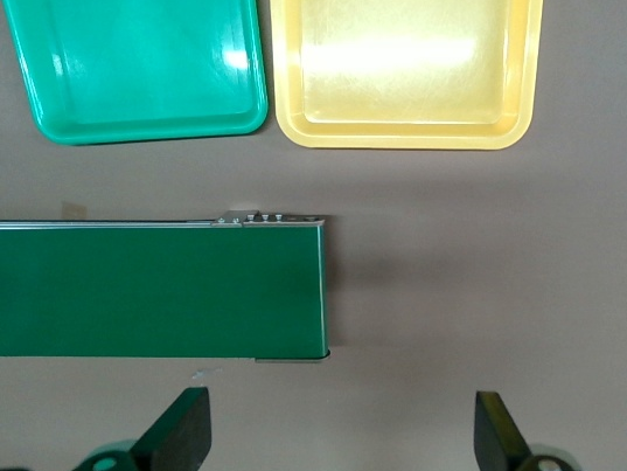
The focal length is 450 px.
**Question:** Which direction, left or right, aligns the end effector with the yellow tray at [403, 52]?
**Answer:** right

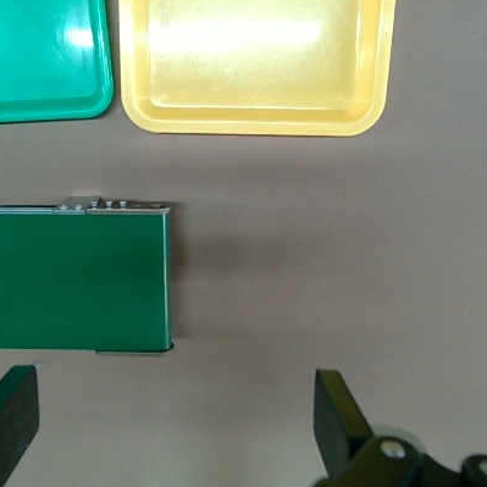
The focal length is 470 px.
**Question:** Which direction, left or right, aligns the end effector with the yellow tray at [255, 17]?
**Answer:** right

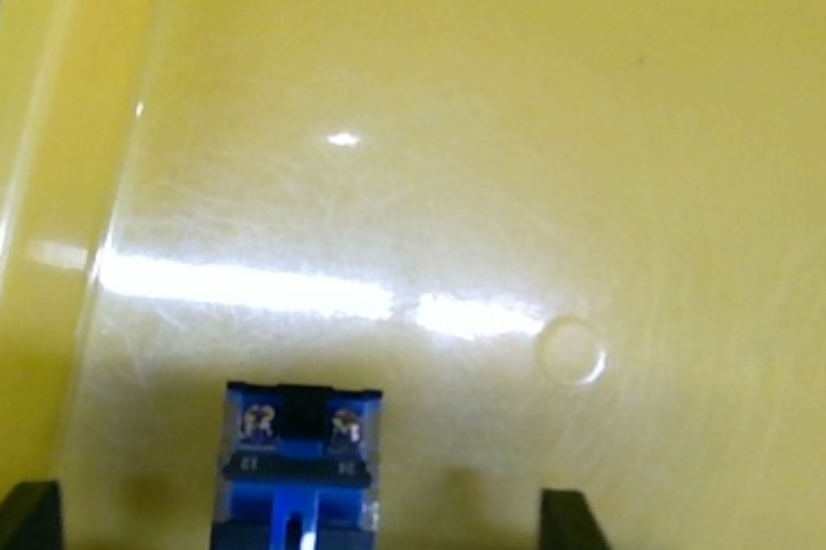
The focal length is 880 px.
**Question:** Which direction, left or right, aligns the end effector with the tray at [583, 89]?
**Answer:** right

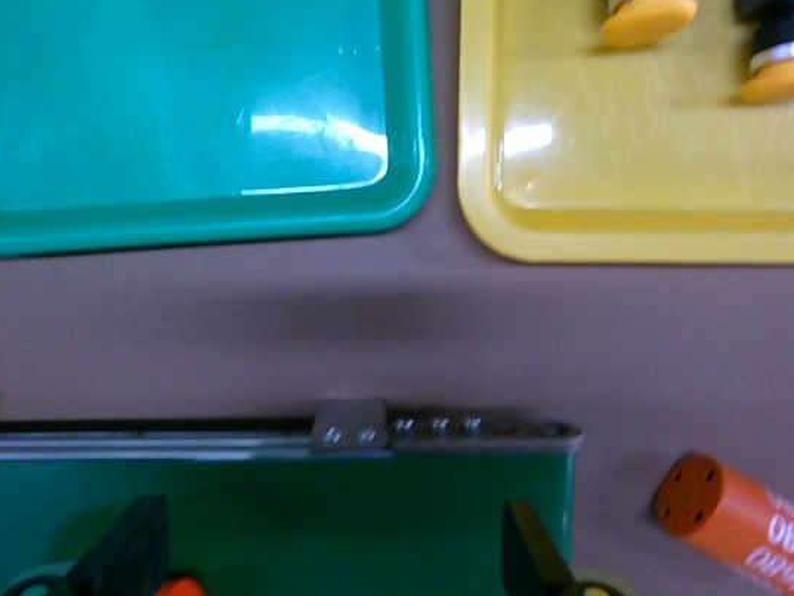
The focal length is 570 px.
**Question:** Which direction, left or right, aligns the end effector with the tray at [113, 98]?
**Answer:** left

